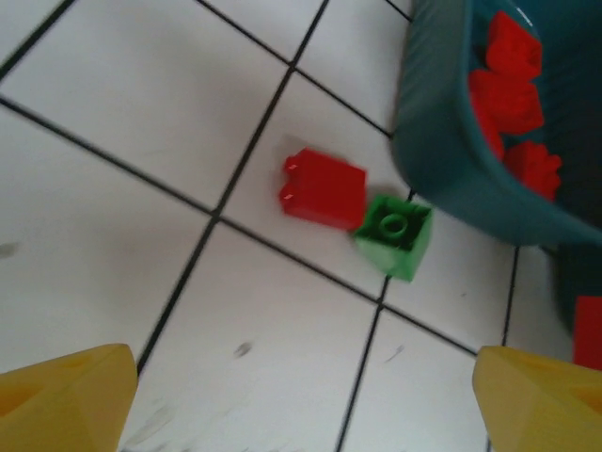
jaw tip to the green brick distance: 10.9 centimetres
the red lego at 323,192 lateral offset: 1.0 centimetres to the right
